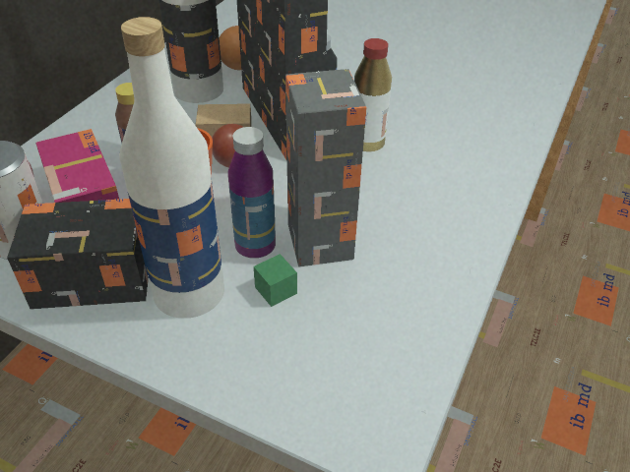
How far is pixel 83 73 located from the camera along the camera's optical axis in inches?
54.57

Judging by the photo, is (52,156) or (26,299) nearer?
(26,299)

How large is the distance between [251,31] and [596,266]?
3.947 ft

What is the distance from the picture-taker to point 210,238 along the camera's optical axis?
619 mm

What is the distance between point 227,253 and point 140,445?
0.73 metres

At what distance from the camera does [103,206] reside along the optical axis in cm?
67.4

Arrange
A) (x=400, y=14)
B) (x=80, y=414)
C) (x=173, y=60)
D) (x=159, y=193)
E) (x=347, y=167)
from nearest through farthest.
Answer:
(x=159, y=193)
(x=347, y=167)
(x=173, y=60)
(x=400, y=14)
(x=80, y=414)

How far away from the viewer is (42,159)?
0.75m

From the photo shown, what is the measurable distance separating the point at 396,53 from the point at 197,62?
0.35 meters

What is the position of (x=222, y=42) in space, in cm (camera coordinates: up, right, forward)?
(29.5, -14.0, 98.9)

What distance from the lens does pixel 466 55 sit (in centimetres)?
107.9

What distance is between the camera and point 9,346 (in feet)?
4.75

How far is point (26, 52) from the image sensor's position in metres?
1.23

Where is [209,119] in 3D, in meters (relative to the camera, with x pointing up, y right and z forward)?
(0.157, -0.143, 0.874)

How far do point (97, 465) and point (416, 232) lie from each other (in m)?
0.87

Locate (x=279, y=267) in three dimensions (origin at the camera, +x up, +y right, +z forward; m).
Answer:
(-0.033, -0.038, 0.677)

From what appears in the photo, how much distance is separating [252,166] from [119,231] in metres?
0.15

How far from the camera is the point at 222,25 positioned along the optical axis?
1144mm

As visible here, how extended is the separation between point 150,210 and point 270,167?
15.0 cm

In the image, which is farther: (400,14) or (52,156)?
(400,14)

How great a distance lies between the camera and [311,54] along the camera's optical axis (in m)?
0.77

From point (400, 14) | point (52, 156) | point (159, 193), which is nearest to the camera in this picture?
point (159, 193)
